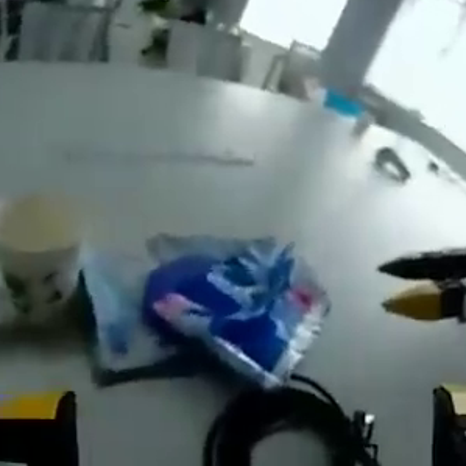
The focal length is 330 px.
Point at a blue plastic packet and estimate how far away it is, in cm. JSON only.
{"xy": [254, 303], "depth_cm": 25.3}
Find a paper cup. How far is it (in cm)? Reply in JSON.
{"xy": [33, 229], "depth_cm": 17.8}
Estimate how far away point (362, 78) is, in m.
2.508
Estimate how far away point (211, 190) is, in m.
0.432
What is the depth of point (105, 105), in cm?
54.9
